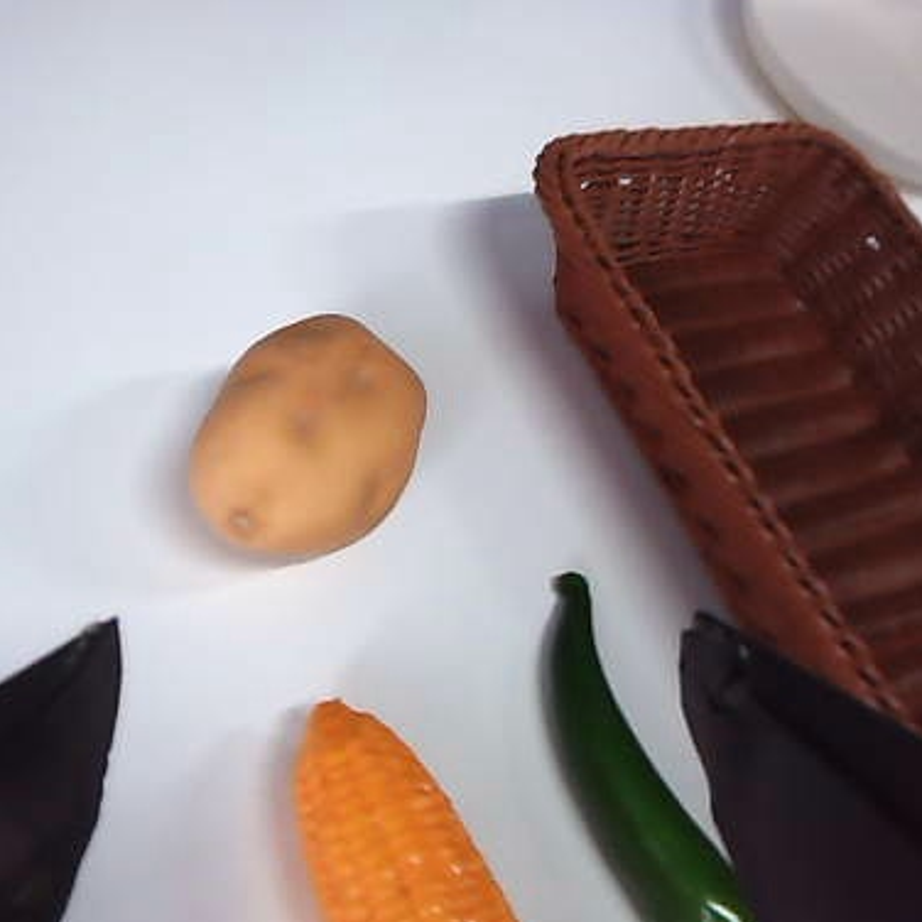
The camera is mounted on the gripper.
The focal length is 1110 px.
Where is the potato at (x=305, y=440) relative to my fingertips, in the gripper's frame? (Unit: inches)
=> The gripper should go 1.1 in left, 1.7 in down and 7.2 in forward.
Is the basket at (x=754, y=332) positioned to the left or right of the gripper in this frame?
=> Right, no doubt.
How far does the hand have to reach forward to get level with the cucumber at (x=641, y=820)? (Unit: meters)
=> Roughly 0.154 m ahead of the tips.
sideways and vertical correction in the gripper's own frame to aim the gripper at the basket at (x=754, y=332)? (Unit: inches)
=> To line the gripper up with the basket at (x=754, y=332) in its own frame, it should move 6.1 in right and 2.4 in down.
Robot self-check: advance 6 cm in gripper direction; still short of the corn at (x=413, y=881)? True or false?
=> true
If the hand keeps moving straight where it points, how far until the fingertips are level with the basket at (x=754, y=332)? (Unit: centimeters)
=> That'd be 36.3 cm.
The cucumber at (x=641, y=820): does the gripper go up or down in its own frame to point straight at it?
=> The gripper should go down.
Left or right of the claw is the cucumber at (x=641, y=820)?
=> I'd say right.
